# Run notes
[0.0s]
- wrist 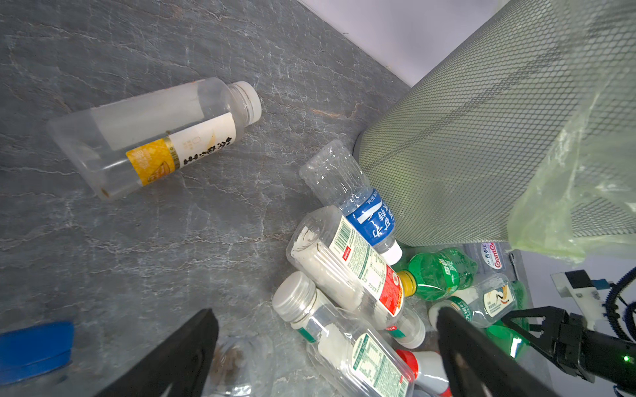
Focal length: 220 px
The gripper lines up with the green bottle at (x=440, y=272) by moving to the right.
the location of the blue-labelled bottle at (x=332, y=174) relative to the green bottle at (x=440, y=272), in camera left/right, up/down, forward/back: 15.1 cm left, 12.0 cm up and 5.8 cm back
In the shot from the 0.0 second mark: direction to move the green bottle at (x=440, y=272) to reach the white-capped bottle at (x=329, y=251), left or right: left
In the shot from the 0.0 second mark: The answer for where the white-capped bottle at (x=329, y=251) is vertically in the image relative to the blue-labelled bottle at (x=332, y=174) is down.
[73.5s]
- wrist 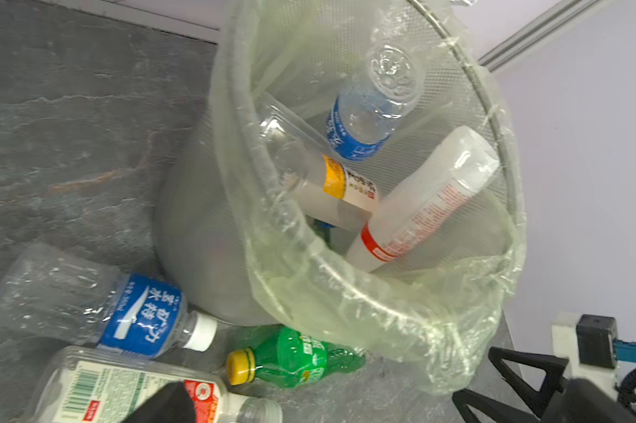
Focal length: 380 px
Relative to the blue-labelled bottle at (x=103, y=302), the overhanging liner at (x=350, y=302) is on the right in the image.
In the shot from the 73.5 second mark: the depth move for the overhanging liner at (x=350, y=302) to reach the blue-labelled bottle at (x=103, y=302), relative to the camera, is farther
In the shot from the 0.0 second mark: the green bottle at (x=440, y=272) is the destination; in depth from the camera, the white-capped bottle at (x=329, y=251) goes farther
